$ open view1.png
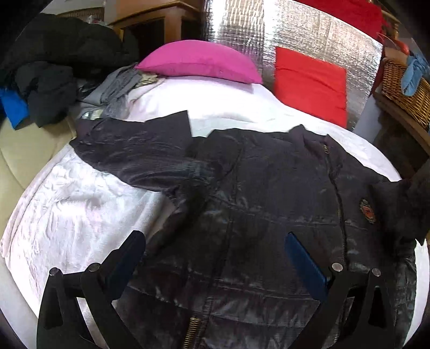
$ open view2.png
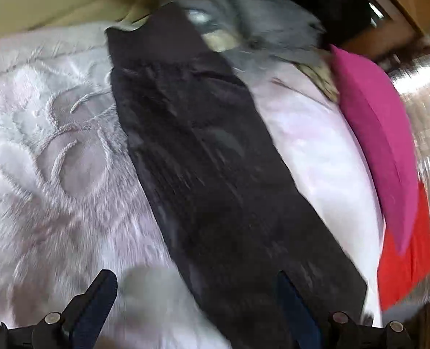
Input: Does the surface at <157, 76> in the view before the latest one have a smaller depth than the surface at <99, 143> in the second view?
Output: No.
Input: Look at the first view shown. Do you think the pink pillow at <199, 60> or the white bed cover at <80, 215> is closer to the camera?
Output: The white bed cover.
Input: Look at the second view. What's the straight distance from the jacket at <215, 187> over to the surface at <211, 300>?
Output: 3.1 inches.
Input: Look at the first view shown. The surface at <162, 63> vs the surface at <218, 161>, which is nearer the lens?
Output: The surface at <218, 161>.
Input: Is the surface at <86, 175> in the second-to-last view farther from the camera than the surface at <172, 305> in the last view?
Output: Yes.
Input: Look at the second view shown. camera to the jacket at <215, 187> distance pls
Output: 6.4 inches.
